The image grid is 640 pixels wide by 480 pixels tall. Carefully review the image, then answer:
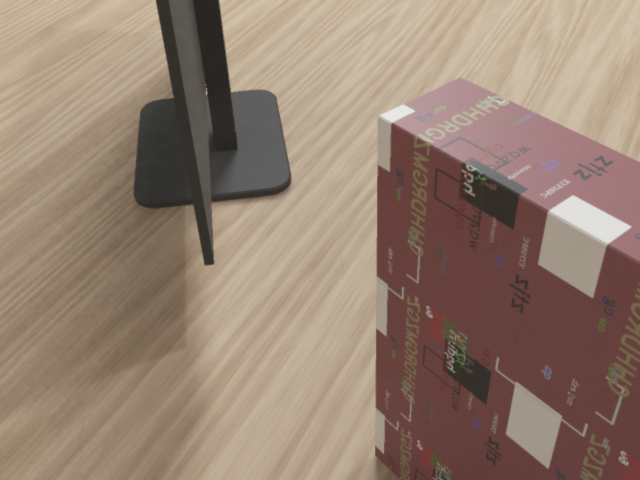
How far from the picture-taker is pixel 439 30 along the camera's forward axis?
1.11 meters

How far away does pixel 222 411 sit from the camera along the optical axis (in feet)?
1.98

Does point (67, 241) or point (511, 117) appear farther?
point (67, 241)

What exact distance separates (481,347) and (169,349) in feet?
1.10

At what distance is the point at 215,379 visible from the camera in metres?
0.63

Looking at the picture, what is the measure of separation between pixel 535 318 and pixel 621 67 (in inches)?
29.91

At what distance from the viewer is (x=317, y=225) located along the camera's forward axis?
0.78 m

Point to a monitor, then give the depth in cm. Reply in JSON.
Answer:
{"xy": [231, 153], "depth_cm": 86.8}

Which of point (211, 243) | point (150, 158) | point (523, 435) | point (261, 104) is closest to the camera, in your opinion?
point (523, 435)

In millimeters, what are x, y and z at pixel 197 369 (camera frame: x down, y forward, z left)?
(107, 639, 102)

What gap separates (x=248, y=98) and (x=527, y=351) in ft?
2.17

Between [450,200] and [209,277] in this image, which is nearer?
[450,200]

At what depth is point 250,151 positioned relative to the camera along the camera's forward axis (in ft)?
2.85

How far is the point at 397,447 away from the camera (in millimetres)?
531

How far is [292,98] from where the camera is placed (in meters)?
0.98

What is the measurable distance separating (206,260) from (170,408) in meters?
0.12

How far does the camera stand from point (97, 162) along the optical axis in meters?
0.88

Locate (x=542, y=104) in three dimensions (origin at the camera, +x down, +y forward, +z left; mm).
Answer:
(-166, 941, -272)
